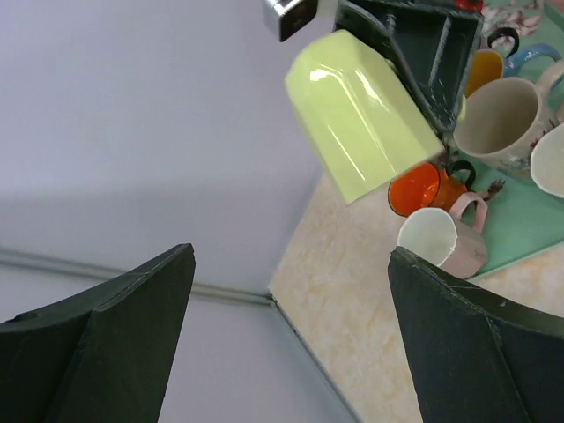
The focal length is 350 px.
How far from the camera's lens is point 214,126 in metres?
0.706

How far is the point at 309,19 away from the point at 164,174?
1.631 feet

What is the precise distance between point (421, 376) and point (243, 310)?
30.97 inches

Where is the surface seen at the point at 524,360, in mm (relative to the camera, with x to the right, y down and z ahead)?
(42, 27, 61)

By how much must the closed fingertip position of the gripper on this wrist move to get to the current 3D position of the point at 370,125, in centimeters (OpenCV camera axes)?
(5.3, -7.5, 7.3)

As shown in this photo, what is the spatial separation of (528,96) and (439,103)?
19.4 cm

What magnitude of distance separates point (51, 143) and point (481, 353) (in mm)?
708

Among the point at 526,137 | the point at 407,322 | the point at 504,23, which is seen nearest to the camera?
the point at 407,322

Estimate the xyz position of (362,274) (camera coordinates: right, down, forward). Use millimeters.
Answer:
(145, 119, 655)

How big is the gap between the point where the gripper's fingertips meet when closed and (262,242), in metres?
0.718

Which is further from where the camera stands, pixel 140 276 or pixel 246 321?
pixel 246 321

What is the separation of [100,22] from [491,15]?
655mm

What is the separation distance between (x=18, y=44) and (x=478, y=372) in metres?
0.710

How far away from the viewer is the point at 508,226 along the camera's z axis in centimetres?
46.6

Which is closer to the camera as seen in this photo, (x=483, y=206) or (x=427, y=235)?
(x=483, y=206)

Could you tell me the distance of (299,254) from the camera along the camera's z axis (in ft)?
2.730

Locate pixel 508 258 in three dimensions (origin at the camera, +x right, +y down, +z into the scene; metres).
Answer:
(0.296, 0.062, 0.456)

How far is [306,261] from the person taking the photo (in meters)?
0.805

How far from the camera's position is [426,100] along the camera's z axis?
0.824ft

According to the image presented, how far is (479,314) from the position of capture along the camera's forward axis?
0.254 ft

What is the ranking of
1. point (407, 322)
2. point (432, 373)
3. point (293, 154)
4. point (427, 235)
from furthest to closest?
point (293, 154) > point (427, 235) > point (407, 322) > point (432, 373)

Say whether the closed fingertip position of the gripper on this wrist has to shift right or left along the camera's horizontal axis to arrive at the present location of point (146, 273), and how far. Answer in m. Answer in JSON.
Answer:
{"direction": "left", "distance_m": 0.045}

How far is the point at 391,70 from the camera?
23.6cm

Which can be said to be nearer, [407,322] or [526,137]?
[407,322]

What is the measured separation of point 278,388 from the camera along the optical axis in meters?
0.656

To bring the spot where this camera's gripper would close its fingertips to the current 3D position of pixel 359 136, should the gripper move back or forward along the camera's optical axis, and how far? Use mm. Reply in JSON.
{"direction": "forward", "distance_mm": 76}

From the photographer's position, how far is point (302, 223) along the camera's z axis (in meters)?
0.857
